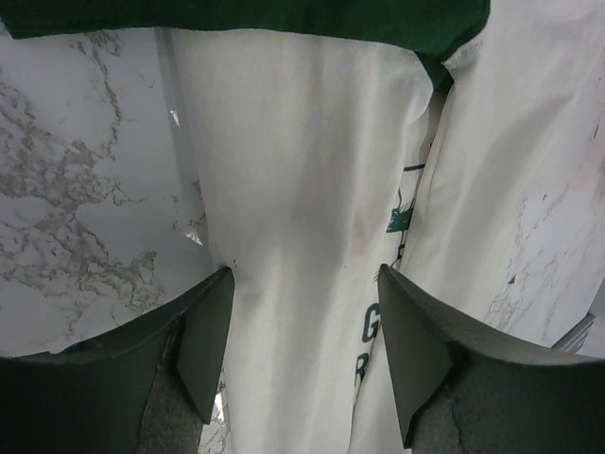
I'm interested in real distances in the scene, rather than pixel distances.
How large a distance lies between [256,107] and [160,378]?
0.091 metres

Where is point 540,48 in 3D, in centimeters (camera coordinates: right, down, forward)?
(12.4, -9.6, 19.6)

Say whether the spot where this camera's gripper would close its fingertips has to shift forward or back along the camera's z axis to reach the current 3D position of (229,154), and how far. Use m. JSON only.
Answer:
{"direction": "back", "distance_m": 0.020}

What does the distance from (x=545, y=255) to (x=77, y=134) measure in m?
0.423

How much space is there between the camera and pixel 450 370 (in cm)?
7.4

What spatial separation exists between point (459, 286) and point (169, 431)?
0.223 m

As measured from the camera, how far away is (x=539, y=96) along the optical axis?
0.214m

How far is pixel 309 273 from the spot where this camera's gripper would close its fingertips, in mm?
24

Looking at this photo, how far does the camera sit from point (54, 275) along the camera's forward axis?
0.114m

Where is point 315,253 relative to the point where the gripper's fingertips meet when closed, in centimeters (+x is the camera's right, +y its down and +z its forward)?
(0.5, -0.7, 2.0)

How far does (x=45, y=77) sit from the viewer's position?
9.4 centimetres

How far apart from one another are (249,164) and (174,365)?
0.248ft

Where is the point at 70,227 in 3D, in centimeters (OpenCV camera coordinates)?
(-7.2, 0.0, 11.2)

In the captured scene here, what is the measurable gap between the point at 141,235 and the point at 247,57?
0.069 m

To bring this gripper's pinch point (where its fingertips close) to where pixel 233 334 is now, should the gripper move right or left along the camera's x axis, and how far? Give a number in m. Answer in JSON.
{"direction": "left", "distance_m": 0.031}

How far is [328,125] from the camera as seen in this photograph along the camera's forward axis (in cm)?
14.5

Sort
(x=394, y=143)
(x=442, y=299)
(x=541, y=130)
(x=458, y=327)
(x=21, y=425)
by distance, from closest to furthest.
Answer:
(x=21, y=425)
(x=458, y=327)
(x=394, y=143)
(x=541, y=130)
(x=442, y=299)

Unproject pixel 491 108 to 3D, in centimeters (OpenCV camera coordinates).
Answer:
(9.6, -6.3, 19.3)

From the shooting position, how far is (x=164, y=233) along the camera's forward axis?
0.130 m

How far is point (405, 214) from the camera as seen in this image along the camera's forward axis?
0.667 ft

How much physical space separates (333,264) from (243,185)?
0.060 m

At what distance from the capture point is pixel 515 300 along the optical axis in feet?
1.254

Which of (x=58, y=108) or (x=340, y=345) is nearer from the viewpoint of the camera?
(x=58, y=108)

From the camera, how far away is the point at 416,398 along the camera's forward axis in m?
0.097

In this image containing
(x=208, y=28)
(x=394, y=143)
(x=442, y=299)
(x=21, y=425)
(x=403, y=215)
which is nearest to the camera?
(x=21, y=425)

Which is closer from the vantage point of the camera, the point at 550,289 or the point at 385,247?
the point at 385,247

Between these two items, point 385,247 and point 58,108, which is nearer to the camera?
point 58,108
